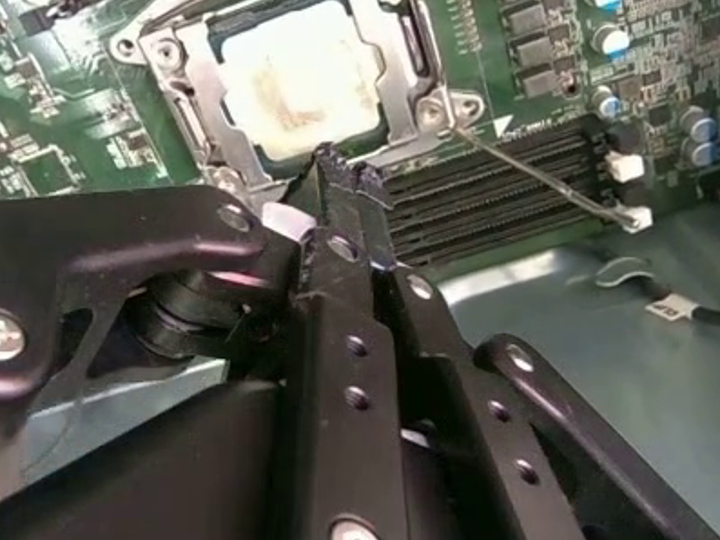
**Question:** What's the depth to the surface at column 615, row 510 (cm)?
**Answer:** That's 10.2 centimeters.

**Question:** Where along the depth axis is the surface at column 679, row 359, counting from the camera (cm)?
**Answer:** Roughly 21.7 centimeters from the viewpoint.

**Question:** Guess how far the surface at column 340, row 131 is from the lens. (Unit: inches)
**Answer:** I'd estimate 8.9 inches.

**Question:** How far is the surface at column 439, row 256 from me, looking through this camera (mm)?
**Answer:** Its depth is about 262 millimeters.

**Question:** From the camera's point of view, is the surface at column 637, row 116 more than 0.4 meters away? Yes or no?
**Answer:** no

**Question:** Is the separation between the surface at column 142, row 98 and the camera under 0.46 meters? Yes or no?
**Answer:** yes

